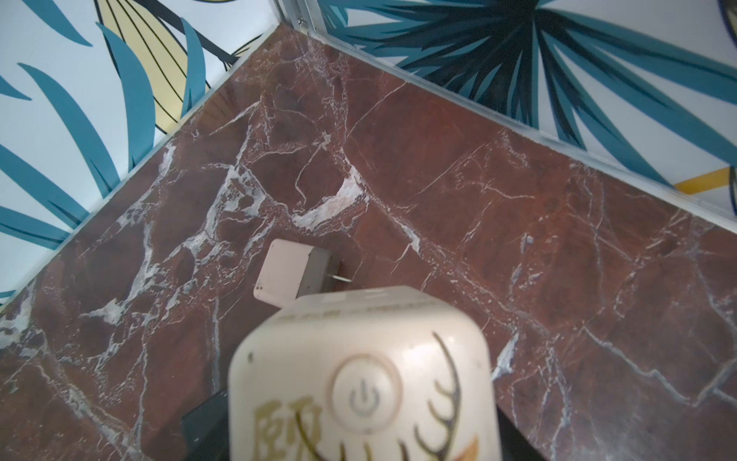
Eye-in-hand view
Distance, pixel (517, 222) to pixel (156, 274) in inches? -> 11.3 in
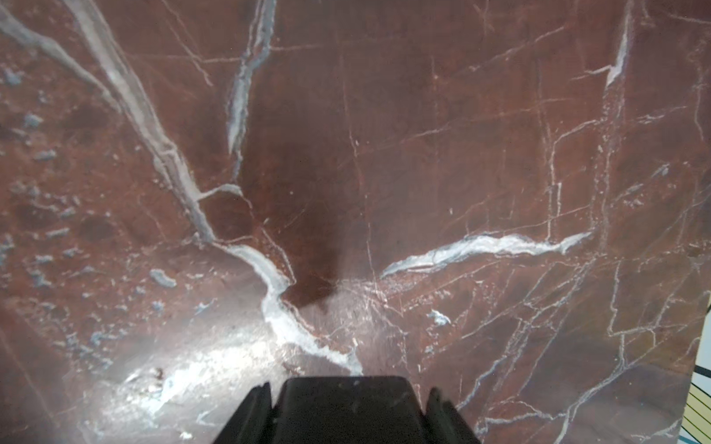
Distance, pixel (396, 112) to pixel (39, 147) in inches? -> 5.1 in
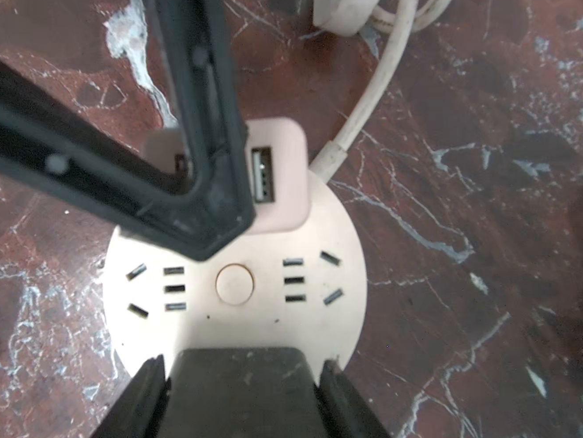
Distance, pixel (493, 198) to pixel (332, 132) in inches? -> 3.2 in
